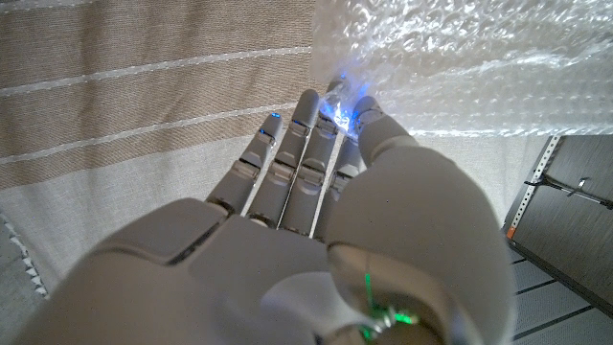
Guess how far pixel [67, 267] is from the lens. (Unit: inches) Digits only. 22.3
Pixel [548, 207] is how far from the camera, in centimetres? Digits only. 158.9
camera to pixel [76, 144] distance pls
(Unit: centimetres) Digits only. 45.1
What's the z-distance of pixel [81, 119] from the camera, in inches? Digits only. 17.1
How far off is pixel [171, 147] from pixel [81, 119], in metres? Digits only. 0.162
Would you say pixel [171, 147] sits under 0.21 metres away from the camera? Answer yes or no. No.
